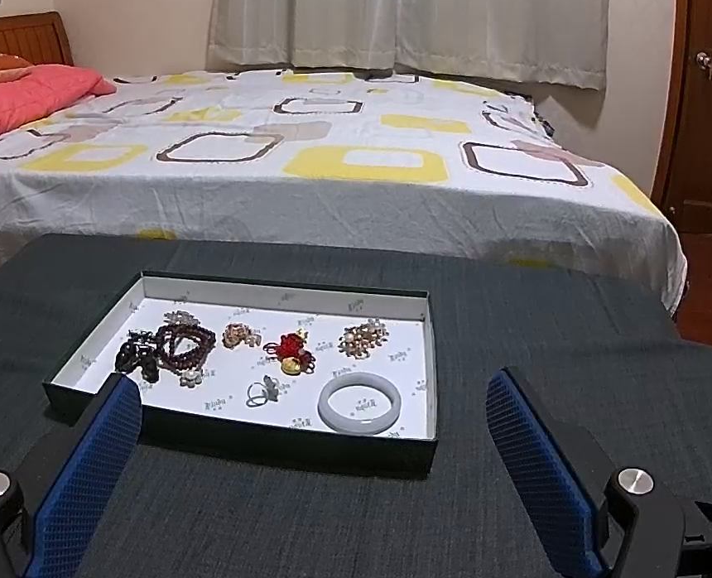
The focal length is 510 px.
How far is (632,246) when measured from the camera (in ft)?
2.285

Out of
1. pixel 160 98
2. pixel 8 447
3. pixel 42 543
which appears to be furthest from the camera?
pixel 160 98

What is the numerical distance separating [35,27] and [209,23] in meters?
0.847

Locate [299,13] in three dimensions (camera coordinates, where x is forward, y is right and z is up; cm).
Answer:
(179.2, -21.1, 108.5)

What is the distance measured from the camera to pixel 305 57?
1886mm

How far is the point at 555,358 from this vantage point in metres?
0.488

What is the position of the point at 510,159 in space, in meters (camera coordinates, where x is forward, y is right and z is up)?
(0.884, 0.287, 0.233)

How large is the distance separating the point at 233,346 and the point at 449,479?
0.806 feet

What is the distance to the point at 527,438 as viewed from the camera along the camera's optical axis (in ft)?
0.317

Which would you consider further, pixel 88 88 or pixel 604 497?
pixel 88 88

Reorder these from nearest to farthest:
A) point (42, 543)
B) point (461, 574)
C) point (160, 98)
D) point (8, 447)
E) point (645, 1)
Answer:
point (42, 543)
point (461, 574)
point (8, 447)
point (160, 98)
point (645, 1)

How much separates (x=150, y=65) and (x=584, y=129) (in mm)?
1982

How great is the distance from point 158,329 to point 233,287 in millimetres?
97

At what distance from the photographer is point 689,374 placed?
45.3 cm

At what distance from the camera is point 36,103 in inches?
50.94

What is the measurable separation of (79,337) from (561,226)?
2.105 ft

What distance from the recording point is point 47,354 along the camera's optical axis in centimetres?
45.2

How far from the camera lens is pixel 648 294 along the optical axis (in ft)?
2.085

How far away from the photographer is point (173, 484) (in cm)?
34.0

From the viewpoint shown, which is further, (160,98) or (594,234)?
(160,98)

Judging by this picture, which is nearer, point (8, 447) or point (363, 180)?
point (8, 447)

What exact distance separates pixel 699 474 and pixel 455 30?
185.1cm

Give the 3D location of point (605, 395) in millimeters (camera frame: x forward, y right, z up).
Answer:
(435, 238, -104)
